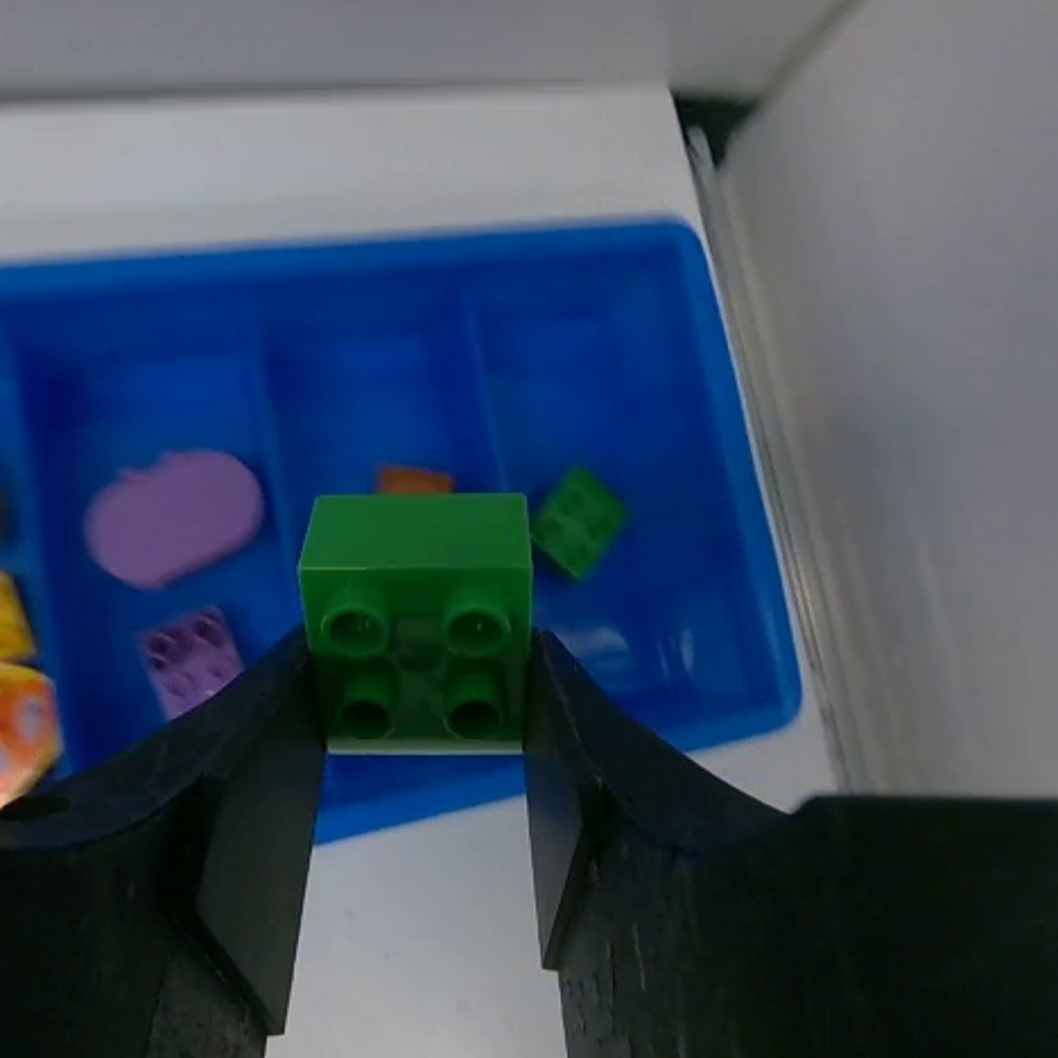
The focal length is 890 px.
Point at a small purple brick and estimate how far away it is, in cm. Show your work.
Location: (191, 654)
Edge pixels: (150, 678), (234, 645)
Size in pixels = √((234 − 150)² + (678 − 645)²) = 90 px
Actual size ≈ 3.2 cm
Depth = focal length × actual size ÷ size in pixels = 890 × 3.2 ÷ 90 = 31.6 cm
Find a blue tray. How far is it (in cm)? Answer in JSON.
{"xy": [68, 389], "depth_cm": 35.0}
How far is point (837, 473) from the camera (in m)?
0.44
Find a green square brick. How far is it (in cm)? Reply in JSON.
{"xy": [417, 582], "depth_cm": 12.3}
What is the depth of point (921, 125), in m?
0.36
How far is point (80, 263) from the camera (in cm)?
28.3
